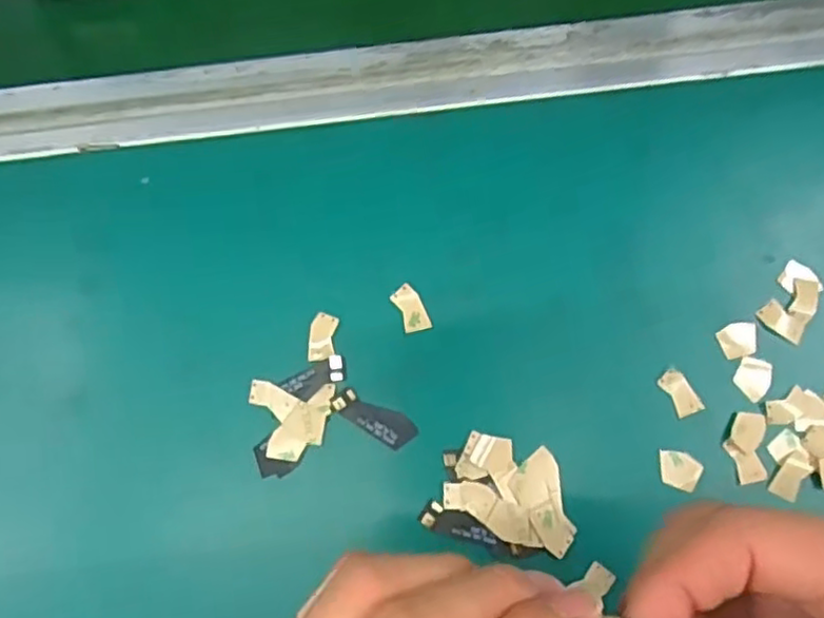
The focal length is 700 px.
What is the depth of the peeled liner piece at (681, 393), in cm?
29.3
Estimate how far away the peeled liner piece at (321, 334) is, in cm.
29.9
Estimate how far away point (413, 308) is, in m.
0.300
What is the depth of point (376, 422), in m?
0.290
